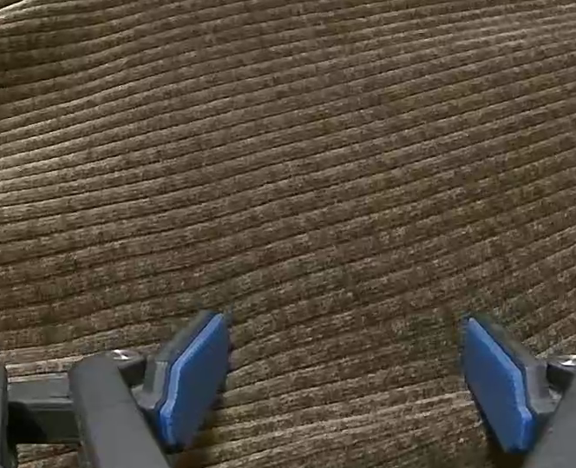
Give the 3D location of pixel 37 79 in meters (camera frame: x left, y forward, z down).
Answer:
(0.093, 0.223, -0.055)

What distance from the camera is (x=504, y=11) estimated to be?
237 millimetres

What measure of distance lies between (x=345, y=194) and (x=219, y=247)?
4.1 centimetres

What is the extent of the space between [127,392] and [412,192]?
122 millimetres

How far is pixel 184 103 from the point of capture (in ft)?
0.708

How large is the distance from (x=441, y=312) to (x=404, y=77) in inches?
3.42

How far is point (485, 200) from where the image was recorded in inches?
7.57

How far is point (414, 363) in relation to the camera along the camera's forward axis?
0.169 metres

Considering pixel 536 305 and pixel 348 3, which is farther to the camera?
pixel 348 3

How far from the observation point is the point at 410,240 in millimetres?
186

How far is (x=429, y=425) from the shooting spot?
15.9 centimetres

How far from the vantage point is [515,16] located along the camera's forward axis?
0.235 m

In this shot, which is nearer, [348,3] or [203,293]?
[203,293]

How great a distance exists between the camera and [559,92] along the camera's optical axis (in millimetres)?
214

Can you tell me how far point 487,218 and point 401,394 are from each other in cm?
6.1

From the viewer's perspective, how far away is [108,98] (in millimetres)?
218

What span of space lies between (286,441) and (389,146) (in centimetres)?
9.7

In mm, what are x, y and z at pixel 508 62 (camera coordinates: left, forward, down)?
(-80, 221, -62)

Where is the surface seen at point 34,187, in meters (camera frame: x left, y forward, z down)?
(0.083, 0.200, -0.014)

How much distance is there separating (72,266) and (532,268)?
0.135m
